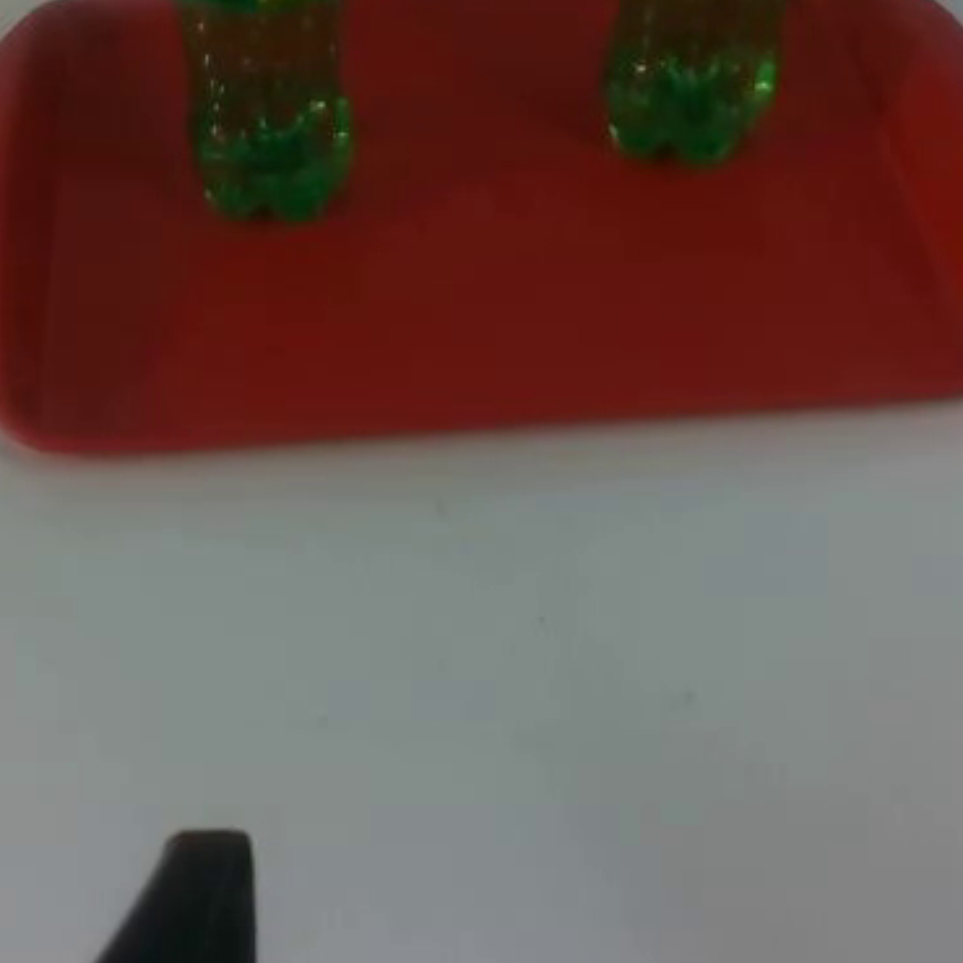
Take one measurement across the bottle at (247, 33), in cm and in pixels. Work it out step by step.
Real span ≈ 5.3 cm
Endpoints: (182, 36), (339, 29)
Span in the image = √((339 - 182)² + (36 - 29)²) = 157 px
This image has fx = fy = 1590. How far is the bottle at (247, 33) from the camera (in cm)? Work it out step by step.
Distance from the camera = focal length × real span / span in the image = 1590 × 5.3 / 157 = 53.7 cm
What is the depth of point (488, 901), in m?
0.419
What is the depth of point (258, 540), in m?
0.499
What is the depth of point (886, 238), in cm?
56.6
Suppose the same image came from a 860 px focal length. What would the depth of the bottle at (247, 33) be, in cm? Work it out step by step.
Distance from the camera = focal length × real span / span in the image = 860 × 5.3 / 157 = 29.0 cm
